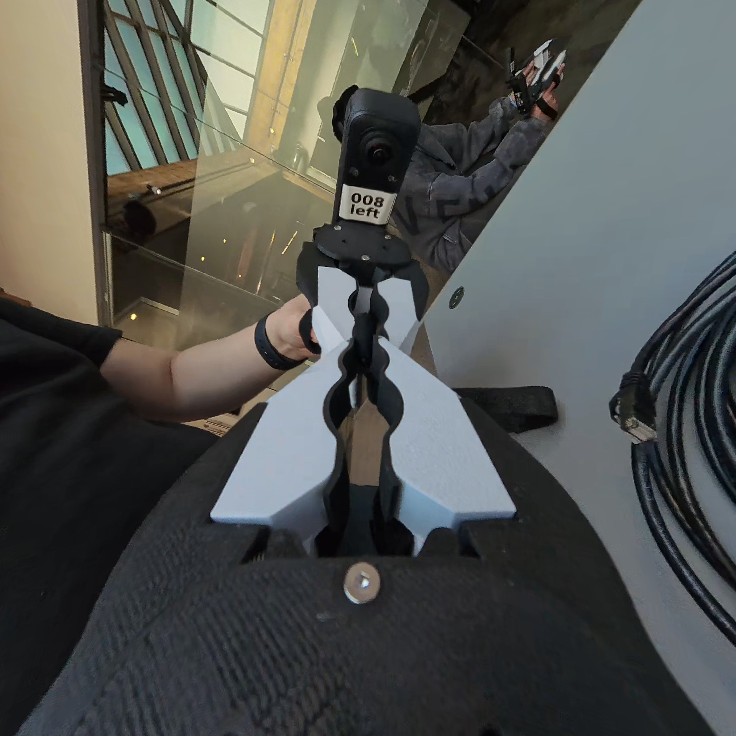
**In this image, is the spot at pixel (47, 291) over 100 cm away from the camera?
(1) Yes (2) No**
(1)

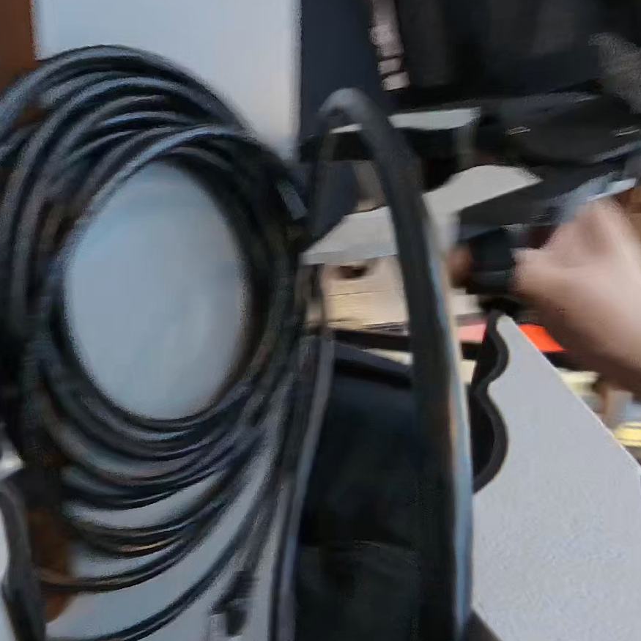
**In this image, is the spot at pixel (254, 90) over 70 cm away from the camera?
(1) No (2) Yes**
(1)

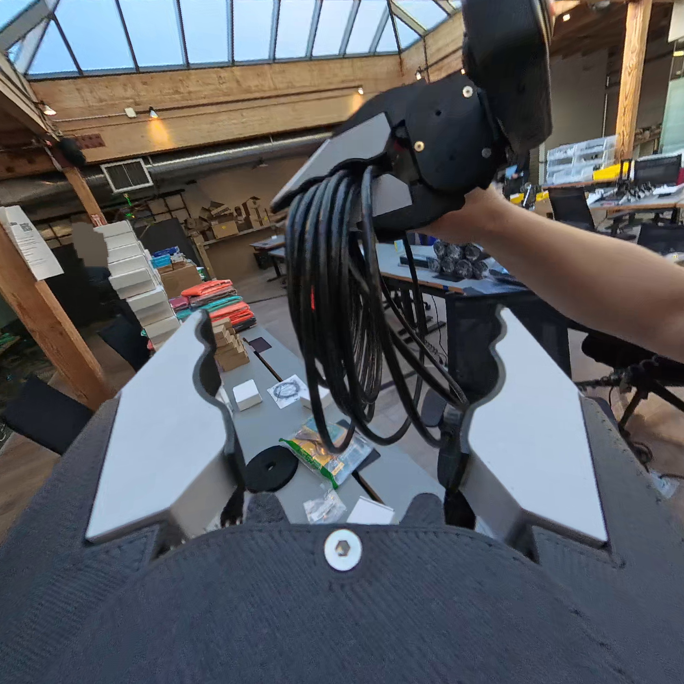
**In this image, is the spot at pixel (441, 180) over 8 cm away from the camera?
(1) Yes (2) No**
(1)

